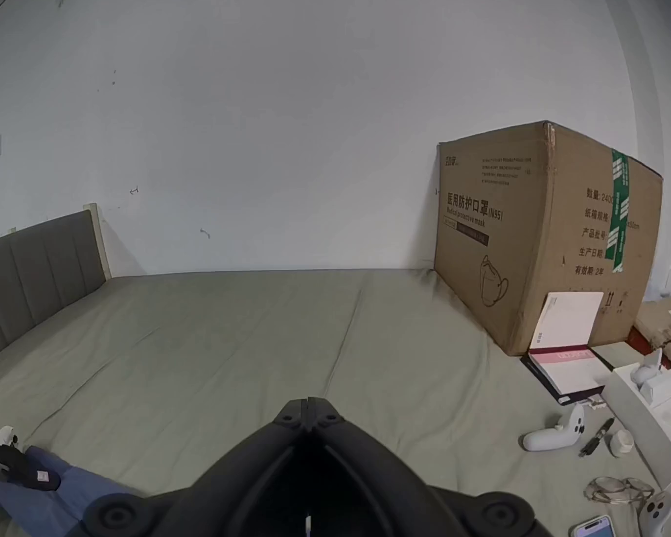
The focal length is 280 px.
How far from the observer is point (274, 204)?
1020 mm

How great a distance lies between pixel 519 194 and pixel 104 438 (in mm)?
913

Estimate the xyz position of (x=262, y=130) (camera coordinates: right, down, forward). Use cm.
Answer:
(-25.9, -51.7, 92.9)

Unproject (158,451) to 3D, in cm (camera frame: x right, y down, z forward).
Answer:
(-25.5, 26.7, 29.0)

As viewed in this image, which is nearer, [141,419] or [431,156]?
[141,419]

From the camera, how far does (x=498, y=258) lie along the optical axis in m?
0.615

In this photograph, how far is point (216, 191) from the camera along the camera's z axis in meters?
0.993

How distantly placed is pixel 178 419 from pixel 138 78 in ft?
4.279

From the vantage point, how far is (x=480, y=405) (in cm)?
40.4

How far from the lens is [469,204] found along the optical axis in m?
0.763

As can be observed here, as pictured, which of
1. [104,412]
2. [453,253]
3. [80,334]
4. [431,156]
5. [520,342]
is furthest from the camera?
[431,156]

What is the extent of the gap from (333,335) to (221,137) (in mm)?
838

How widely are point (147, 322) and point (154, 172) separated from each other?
668 millimetres

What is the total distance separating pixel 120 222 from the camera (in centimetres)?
100.7

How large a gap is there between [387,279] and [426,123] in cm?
60.8

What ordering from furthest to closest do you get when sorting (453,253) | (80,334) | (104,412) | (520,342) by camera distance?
(453,253) > (80,334) > (520,342) > (104,412)

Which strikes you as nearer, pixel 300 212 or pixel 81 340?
pixel 81 340

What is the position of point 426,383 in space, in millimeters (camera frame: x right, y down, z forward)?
(172, 207, 467)

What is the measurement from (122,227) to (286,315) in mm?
951

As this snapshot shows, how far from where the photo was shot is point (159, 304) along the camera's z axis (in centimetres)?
77.4

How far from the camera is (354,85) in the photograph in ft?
2.907

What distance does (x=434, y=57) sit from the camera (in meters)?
0.840

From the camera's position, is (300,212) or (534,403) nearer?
(534,403)
